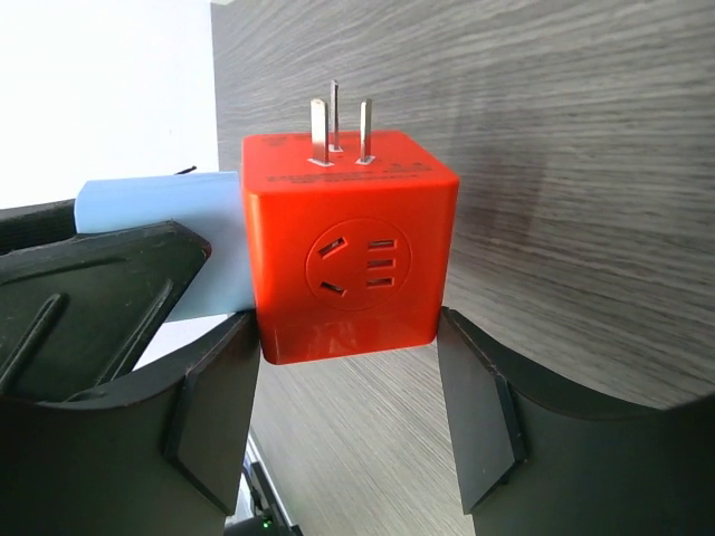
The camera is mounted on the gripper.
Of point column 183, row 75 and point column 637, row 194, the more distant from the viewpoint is point column 183, row 75.
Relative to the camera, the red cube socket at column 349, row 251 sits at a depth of 4.7 in.
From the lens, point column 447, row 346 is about 5.3 in away.
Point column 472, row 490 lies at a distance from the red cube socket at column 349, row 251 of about 2.7 in.
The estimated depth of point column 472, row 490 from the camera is 4.2 in.
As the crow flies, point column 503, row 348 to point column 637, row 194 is 2.1 in.
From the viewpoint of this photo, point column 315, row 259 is 4.6 in away.
